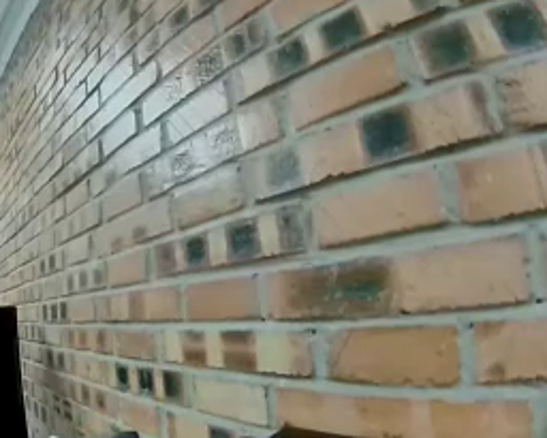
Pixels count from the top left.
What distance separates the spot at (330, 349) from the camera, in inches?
11
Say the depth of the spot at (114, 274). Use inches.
19
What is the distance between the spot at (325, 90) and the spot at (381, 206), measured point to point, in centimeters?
13
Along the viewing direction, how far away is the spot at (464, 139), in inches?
10
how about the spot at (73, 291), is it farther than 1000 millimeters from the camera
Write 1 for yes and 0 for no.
0
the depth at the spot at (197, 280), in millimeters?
389
